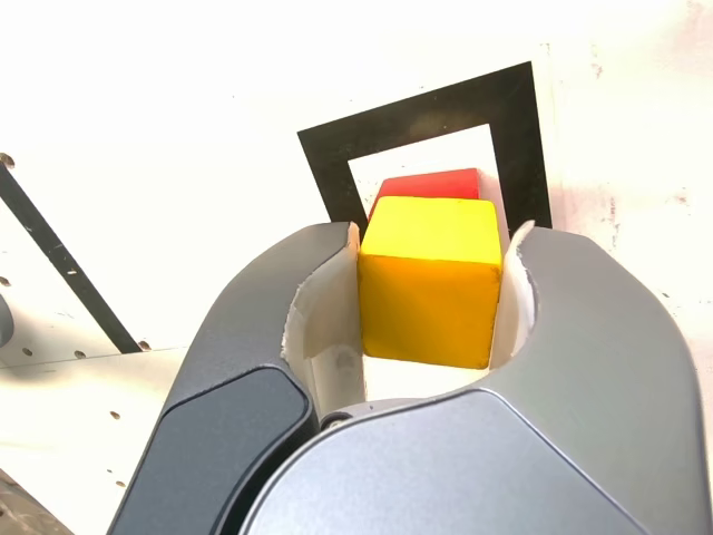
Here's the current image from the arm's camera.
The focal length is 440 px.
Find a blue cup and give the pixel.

The camera can't see the blue cup from here.

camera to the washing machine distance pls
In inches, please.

I can't tell, because I don't see any washing machine.

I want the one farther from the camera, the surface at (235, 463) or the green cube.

No green cube in view, so I can't say.

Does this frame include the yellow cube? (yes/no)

yes

